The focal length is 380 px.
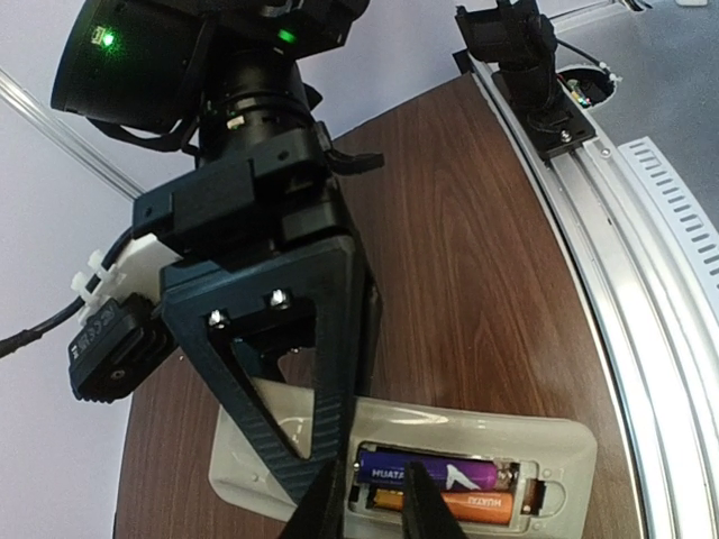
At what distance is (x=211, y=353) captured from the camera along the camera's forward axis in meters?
0.107

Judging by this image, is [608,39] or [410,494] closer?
[410,494]

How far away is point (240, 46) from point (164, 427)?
1.715 feet

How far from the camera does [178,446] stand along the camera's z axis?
1.440ft

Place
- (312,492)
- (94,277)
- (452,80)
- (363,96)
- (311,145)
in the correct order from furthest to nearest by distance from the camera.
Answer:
(363,96) → (452,80) → (94,277) → (311,145) → (312,492)

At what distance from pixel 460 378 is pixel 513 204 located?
17.8 centimetres

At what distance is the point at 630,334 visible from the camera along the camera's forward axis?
0.234 meters

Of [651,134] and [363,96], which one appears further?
[363,96]

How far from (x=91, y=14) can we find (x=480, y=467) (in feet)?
0.664

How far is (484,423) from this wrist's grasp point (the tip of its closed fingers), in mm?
36

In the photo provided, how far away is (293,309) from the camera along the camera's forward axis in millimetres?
108

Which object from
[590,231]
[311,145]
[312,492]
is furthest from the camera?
[590,231]

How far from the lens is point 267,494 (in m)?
0.107

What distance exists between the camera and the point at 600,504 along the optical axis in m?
0.190

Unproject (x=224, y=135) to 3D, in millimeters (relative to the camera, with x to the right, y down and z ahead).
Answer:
(-58, -58, 136)

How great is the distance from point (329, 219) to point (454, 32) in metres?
0.559

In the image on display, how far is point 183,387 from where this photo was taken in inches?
19.41

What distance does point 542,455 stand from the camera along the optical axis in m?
0.094

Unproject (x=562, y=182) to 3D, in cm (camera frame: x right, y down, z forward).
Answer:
(19.0, -9.7, 33.1)

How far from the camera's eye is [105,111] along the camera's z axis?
0.384 ft

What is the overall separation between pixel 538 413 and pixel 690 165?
10.65 inches

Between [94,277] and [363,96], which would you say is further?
[363,96]

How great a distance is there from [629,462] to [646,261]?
157 millimetres

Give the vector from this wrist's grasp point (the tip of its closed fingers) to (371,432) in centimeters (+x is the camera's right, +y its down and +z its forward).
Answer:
(0.0, -0.7, 1.4)

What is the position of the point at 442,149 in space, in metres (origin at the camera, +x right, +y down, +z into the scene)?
(0.091, -0.164, 0.449)

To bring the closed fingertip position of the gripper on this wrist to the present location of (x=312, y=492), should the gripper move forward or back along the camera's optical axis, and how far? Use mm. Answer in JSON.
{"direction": "back", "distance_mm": 18}

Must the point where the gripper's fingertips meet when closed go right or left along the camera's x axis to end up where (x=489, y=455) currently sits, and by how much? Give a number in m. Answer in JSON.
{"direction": "right", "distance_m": 0.034}
